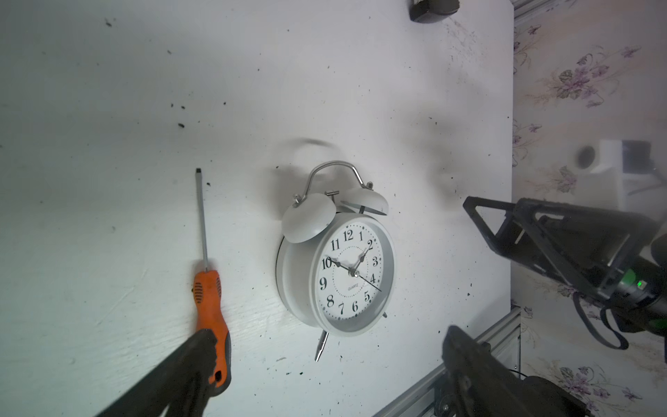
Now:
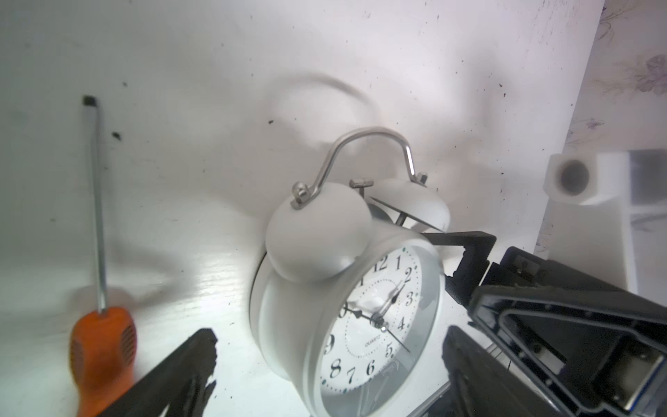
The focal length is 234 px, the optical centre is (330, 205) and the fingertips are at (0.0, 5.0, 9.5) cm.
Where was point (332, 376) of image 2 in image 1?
[329, 305]
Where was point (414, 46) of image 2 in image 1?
[357, 110]
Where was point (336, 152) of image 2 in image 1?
[312, 176]
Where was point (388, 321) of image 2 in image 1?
[360, 273]
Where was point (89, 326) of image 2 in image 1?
[203, 275]
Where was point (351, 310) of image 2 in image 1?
[333, 262]
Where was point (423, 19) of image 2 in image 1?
[360, 94]
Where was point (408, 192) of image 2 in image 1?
[360, 194]
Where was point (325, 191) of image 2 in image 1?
[309, 197]
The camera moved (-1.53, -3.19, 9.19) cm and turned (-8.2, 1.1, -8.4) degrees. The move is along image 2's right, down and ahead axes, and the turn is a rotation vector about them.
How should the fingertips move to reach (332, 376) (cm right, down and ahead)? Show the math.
Match in image 1: (329, 305)
Lens distortion: small
Corrected for the turn = (329, 305) rotated by (8.2, -1.1, 8.4) degrees = (313, 266)
Disparity in y = 266 − 376 = -110 px
Pixels from centre = 266 − 205 = 61 px
Depth = (focal length × move down − pixels from centre × move ahead) ÷ disparity = (234 × (-3.19) − 61 × 9.19) ÷ (-110) = (-746.46 − 560.59) ÷ (-110) = -1307.05 ÷ (-110) = 11.9 cm
Right of the camera ≈ 0.2 cm
Down from the camera ≈ 8.1 cm
Offset = (right, down, depth) − fingertips = (0.2, 8.1, 11.9) − (0.0, 5.0, 9.5) = (0.2, 3.1, 2.4) cm
Between the fingers? no
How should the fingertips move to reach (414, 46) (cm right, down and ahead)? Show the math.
Match in image 1: (357, 110)
Lens distortion: small
Corrected for the turn = (357, 110) rotated by (8.2, -1.1, 8.4) degrees = (371, 74)
Disparity in x = 371 − 414 = -43 px
Pixels from centre = 371 − 330 = 41 px
Depth = (focal length × move right − pixels from centre × move ahead) ÷ disparity = (234 × (-1.53) − 41 × 9.19) ÷ (-43) = (-358.02 − 376.79) ÷ (-43) = -734.81 ÷ (-43) = 17.1 cm
Right of the camera ≈ 6.2 cm
Down from the camera ≈ -10.9 cm
Offset = (right, down, depth) − fingertips = (6.2, -10.9, 17.1) − (0.0, 5.0, 9.5) = (6.2, -15.9, 7.6) cm
Between the fingers? no
